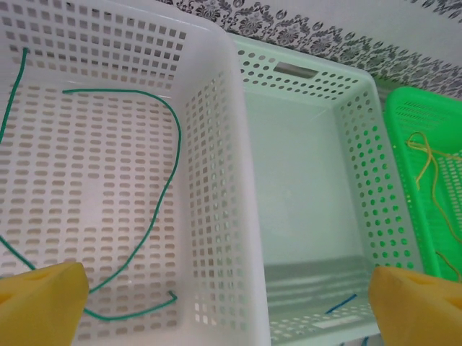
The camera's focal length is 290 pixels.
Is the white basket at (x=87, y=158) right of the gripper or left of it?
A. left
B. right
A. left
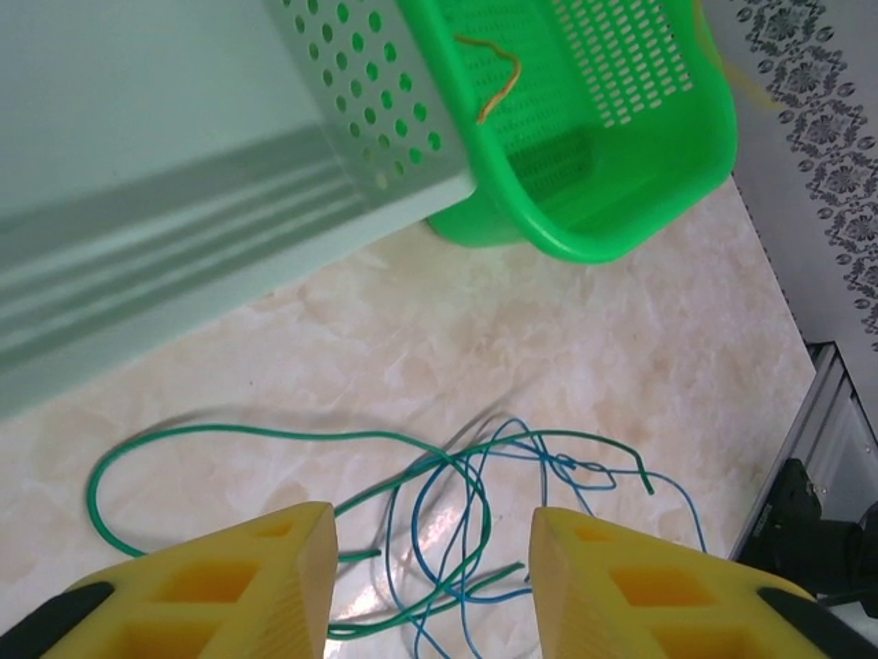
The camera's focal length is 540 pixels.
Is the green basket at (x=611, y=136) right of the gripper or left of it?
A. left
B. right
B. right
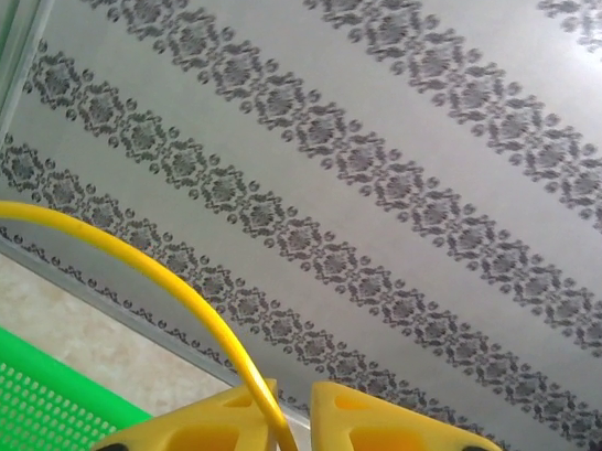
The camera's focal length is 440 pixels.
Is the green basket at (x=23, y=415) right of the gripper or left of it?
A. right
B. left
B. left
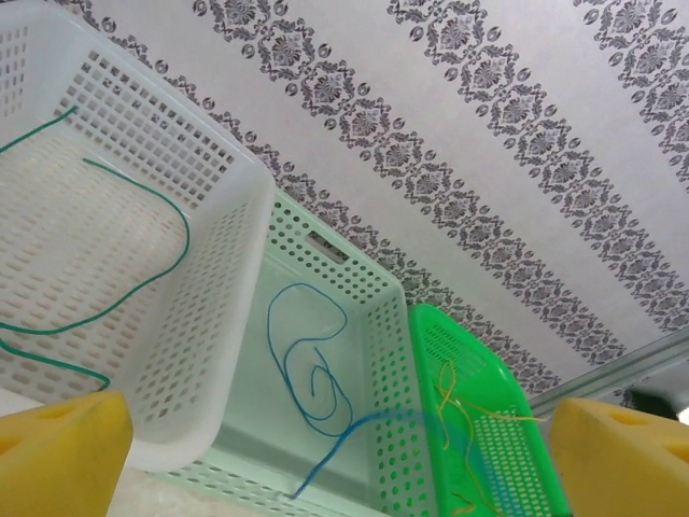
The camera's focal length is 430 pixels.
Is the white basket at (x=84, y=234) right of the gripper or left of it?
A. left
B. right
A. left
